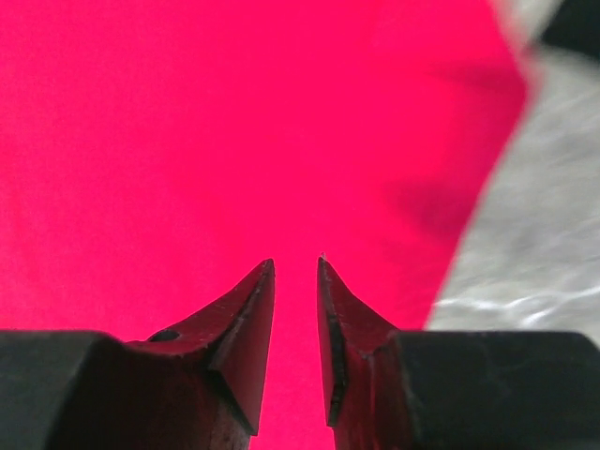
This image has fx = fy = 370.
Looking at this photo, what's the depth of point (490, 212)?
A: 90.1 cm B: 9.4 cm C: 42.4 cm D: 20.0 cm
D
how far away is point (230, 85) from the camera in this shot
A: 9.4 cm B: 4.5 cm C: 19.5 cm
C
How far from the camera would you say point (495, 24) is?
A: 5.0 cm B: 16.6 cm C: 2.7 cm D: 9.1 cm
B
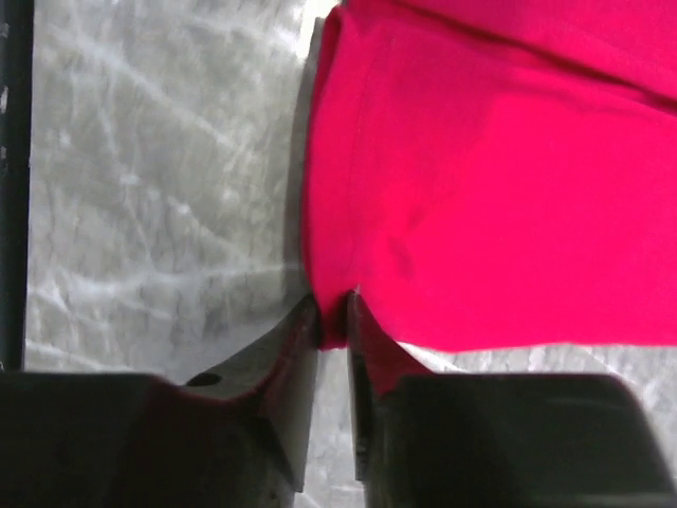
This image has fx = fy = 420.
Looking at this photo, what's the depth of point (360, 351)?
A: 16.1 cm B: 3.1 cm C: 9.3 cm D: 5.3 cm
C
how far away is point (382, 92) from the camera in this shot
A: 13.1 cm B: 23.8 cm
A
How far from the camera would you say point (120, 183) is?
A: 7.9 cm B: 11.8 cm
B
